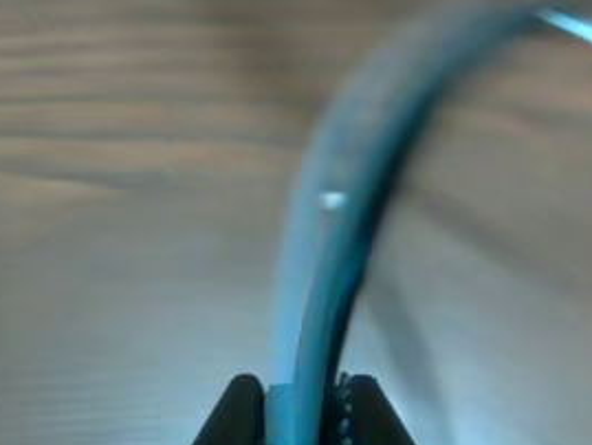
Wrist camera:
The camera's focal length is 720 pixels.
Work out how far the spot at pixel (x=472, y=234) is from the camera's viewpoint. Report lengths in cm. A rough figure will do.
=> 29
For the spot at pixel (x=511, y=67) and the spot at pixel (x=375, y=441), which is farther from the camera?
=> spot at pixel (x=511, y=67)
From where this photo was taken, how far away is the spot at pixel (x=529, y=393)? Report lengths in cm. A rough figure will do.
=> 29
